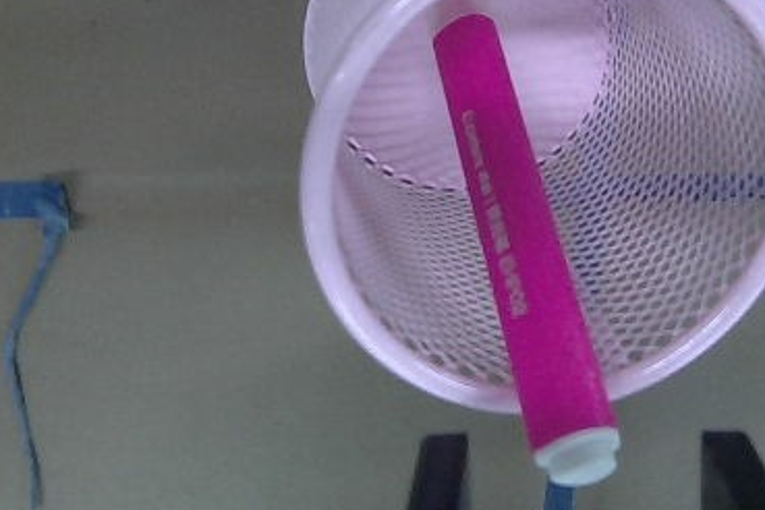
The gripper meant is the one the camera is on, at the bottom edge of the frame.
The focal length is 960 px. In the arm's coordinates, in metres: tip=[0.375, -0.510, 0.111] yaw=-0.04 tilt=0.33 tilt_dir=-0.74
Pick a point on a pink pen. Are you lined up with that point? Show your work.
Pink pen: pixel (554, 361)
Where the gripper would land: (576, 473)
Offset right in the image ~ -0.001 m
Offset up in the image ~ 0.015 m
Image right, in the arm's axes = (cos(yaw), sin(yaw)) = (cos(-0.04), sin(-0.04)) = (0.999, -0.040)
Image up, in the arm's axes = (-sin(yaw), cos(yaw)) = (0.040, 0.999)
Move = offset right * image right + offset up * image up = -0.001 * (0.999, -0.040) + 0.015 * (0.040, 0.999) = (0.000, 0.015) m
New position = tip + move = (0.375, -0.510) + (0.000, 0.015) = (0.375, -0.495) m
Length of the move = sqrt(0.000**2 + 0.015**2) = 0.015 m
Lined up (within 0.02 m)? 0.015 < 0.02, so yes
